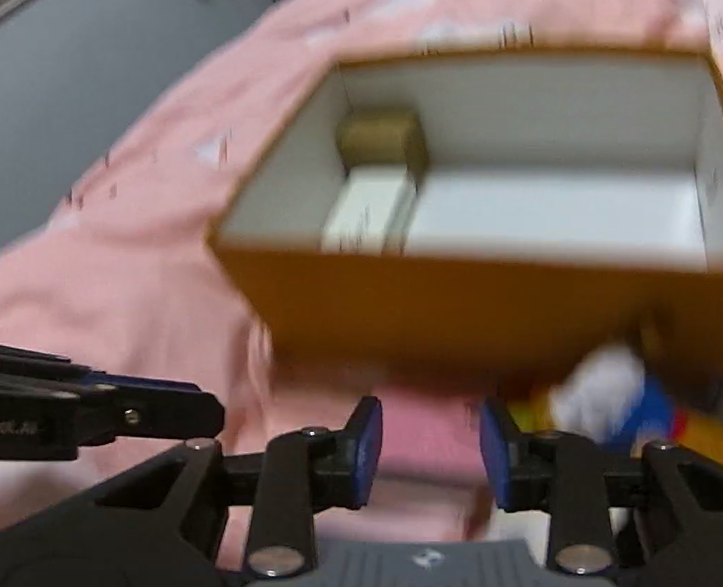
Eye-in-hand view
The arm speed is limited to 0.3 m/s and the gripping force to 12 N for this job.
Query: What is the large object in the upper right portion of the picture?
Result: An open box
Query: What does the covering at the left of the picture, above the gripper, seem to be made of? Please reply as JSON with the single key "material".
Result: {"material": "fabric"}
Query: How far away does the spot at pixel (391, 390) sit from the point where this was shot? (Unit: cm) No need to be exact. Number only.
Result: 32
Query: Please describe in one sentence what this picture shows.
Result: A black robotic gripper is positioned in front of an open box, brown outside and white inside, which holds a smaller box and rests on pink patterned fabric, with some colourful items below it.
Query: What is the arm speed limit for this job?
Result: 0.3 m/s
